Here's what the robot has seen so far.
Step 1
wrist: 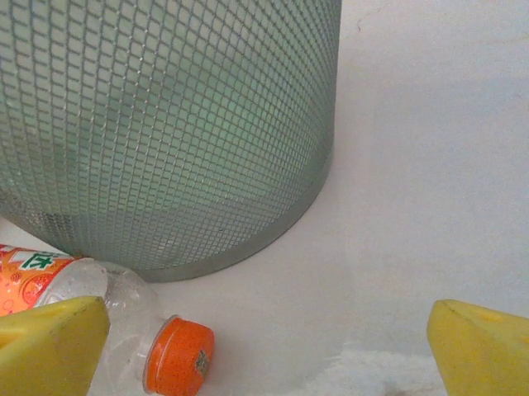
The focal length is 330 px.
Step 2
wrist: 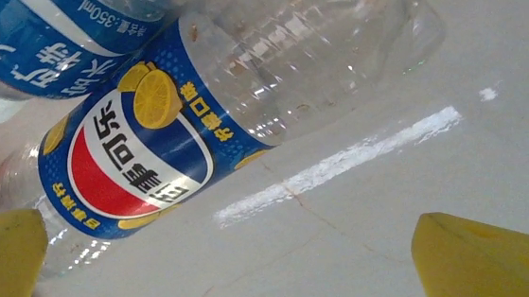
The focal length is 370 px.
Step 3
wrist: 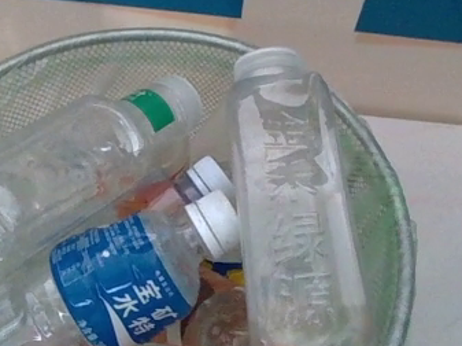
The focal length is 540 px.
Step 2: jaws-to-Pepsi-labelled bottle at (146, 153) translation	Left 26 mm, up 4 mm, forward 26 mm.
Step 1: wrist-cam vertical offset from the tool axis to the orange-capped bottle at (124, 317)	Down 36 mm.
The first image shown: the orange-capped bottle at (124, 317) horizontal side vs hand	Left.
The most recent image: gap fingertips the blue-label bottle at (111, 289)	163 mm.
